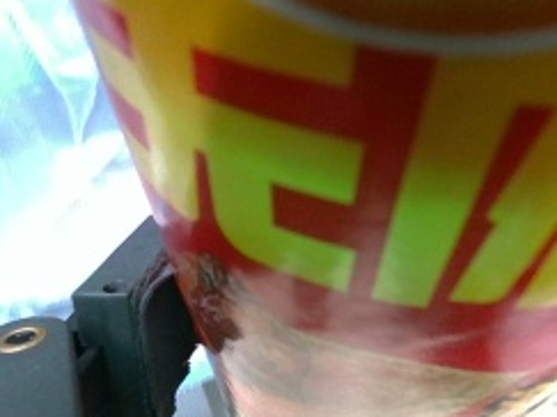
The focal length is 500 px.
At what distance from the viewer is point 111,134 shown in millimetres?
357

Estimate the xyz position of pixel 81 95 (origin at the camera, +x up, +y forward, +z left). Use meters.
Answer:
(0.074, 0.338, 0.126)

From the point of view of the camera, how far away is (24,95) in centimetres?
32.4

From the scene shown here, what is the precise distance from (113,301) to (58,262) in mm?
314

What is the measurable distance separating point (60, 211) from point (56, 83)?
0.290 ft

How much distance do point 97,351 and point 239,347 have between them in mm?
21

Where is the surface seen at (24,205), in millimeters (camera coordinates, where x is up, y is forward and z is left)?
(2, 350, 167)

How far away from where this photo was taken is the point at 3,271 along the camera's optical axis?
340 millimetres

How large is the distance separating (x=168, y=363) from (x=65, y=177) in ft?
1.019

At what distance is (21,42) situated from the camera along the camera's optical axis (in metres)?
0.309

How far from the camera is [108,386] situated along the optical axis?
2.96 inches

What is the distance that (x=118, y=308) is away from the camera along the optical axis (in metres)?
0.072

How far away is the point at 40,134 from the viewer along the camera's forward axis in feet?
1.114

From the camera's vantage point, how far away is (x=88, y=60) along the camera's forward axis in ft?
1.076

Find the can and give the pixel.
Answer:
[399,218]
